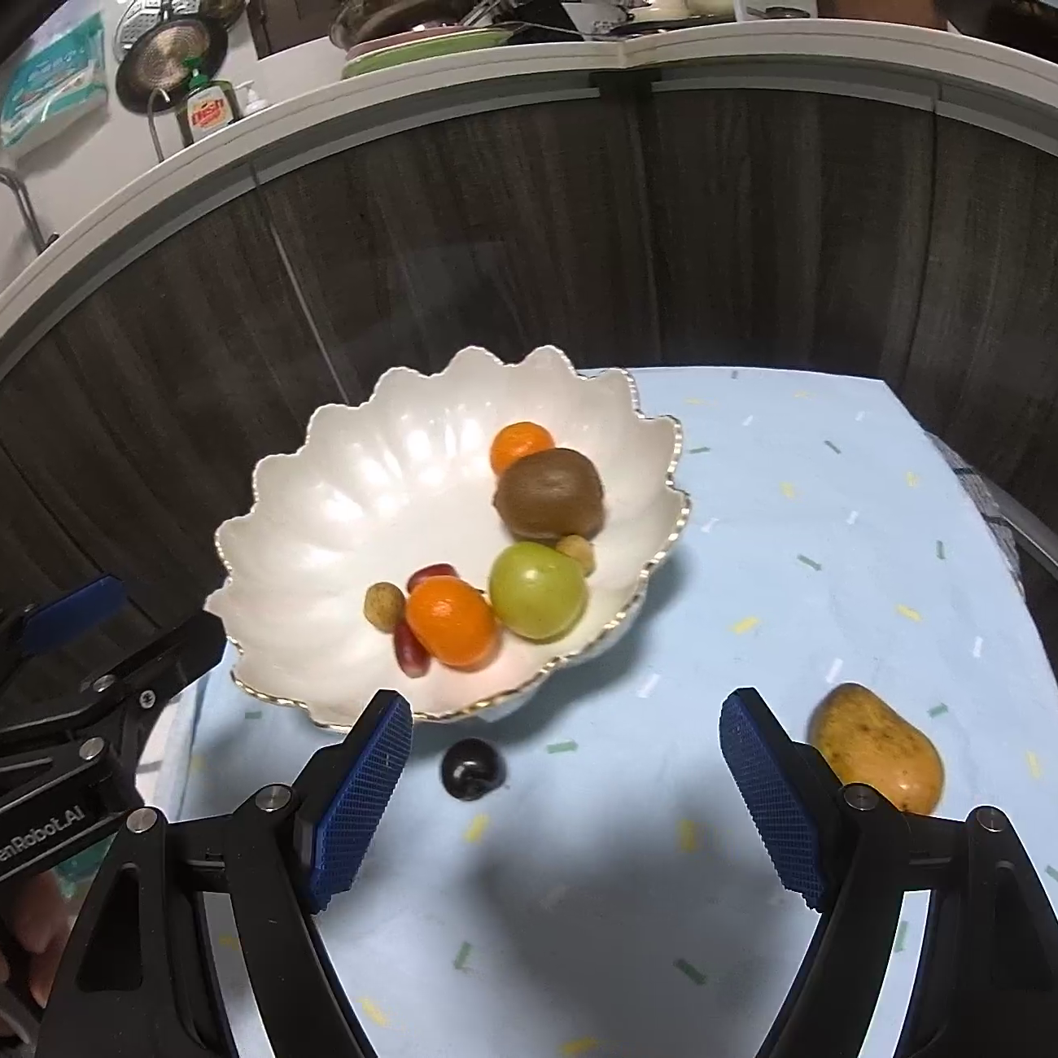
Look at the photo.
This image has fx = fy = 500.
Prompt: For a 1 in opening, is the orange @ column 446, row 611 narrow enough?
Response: nope

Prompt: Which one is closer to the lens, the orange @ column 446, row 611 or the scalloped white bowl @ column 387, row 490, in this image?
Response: The nearer one is the orange.

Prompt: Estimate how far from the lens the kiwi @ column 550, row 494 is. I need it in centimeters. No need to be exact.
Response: The depth is 27 cm.

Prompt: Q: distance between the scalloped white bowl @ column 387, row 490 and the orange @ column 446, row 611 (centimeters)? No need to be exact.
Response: My estimate is 16 cm.

